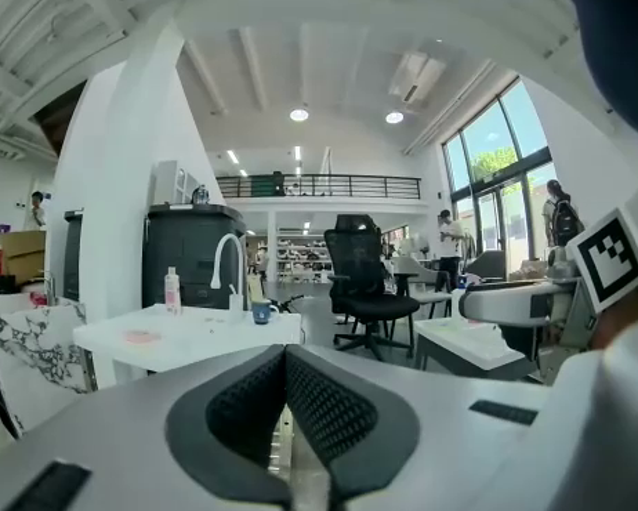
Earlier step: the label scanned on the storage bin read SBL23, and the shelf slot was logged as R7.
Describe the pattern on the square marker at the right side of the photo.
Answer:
It has a blocky black-and-white pattern with a thick black border.
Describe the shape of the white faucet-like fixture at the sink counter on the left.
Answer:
It is tall and slender, with a top that curves over like a hook.
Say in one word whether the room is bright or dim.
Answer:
Bright
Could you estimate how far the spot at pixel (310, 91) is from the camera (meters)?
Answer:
I'd estimate 5.02 m.
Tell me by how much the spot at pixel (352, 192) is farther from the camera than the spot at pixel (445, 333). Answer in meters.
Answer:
Approximately 5.48 m.
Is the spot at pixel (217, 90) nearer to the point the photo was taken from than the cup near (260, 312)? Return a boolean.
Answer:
False
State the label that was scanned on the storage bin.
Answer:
The label scanned on the storage bin was SBL23.
